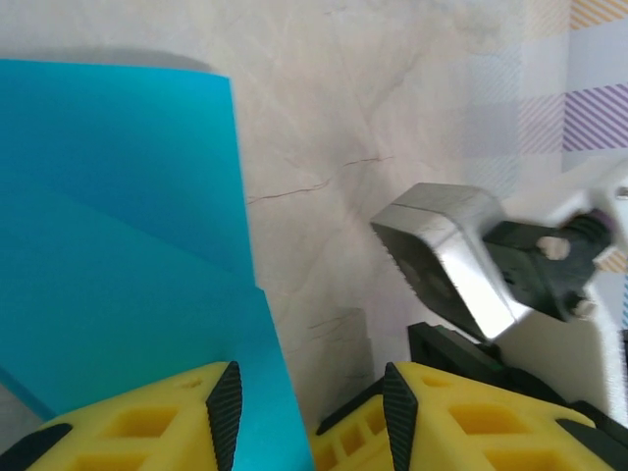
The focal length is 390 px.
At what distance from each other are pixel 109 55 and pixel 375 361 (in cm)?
14.9

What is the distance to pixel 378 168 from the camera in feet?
0.537

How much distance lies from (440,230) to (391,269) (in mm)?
77

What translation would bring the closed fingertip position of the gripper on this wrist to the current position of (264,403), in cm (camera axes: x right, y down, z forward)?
(-1.3, 1.3, 1.7)

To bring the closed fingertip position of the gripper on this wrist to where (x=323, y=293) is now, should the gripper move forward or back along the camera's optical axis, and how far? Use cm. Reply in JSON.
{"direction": "forward", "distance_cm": 4.7}

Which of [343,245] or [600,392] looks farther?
[343,245]

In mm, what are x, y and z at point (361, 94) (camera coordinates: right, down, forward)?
(21, -56, 152)

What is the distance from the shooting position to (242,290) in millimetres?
101

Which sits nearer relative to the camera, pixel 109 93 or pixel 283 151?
pixel 109 93

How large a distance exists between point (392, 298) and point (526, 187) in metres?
0.271

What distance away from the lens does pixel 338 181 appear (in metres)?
0.143

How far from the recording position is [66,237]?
7.0 centimetres

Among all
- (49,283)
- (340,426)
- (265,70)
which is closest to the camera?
(49,283)

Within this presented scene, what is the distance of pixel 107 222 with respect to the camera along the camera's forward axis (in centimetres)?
7.4

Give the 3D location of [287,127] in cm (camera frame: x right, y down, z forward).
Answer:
(-0.7, -3.5, 12.1)

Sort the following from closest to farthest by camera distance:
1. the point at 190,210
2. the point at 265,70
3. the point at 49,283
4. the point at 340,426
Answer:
1. the point at 49,283
2. the point at 190,210
3. the point at 265,70
4. the point at 340,426

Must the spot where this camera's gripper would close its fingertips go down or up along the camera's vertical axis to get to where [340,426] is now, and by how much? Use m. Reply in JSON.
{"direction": "down", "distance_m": 0.032}

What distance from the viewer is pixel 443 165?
21.6cm

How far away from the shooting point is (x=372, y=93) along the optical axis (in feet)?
0.515

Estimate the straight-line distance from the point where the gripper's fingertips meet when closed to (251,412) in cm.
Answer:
2.6

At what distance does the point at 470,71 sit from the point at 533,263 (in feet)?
0.626

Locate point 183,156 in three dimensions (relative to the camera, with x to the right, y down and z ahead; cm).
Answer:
(-2.9, -1.8, 8.8)

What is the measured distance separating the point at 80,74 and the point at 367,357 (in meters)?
0.143

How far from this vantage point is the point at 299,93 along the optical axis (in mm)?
125

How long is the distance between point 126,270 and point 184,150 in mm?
30

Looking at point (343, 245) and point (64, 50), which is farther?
point (343, 245)

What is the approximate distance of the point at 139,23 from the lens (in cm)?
8.5
